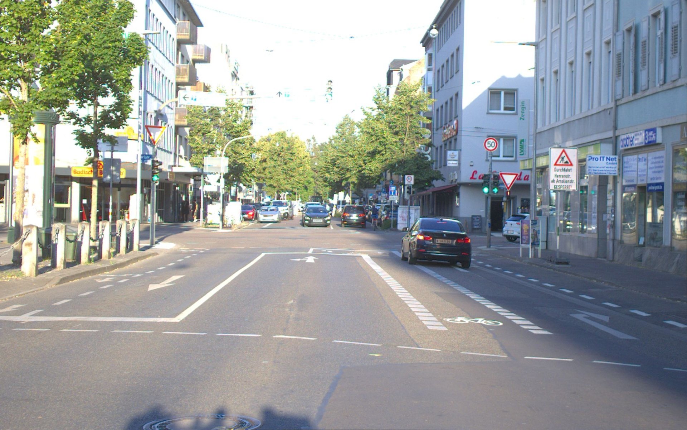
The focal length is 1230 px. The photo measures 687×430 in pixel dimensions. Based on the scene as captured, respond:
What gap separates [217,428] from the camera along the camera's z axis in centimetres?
825

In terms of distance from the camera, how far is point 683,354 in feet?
47.0

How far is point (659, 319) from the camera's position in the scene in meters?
19.3

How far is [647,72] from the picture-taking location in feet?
117

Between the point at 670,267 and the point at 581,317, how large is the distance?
1445cm

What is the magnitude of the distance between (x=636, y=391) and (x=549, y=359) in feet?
8.04

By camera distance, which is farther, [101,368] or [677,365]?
[677,365]

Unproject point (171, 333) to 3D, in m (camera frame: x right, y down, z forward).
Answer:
(-1.98, 1.42, 14.29)

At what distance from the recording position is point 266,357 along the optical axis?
11.9 meters

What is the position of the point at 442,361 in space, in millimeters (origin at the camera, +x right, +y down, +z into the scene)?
(1024, 1504, 12375)

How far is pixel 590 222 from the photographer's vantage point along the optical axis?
43.1 m

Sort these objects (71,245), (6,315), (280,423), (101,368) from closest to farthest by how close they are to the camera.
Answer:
(280,423) < (101,368) < (6,315) < (71,245)

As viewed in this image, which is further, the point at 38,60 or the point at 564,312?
the point at 38,60

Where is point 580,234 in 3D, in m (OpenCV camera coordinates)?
(8.68, 0.87, 44.38)

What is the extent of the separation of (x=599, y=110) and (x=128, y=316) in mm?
29294

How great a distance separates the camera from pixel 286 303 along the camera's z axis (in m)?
18.6

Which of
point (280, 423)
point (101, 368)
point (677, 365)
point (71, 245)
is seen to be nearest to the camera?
point (280, 423)

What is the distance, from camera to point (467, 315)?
59.4 ft

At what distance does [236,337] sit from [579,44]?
113 ft

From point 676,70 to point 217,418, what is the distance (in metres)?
26.6

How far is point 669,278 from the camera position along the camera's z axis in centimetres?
2953

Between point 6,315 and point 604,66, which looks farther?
point 604,66

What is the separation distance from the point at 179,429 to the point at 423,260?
27453mm
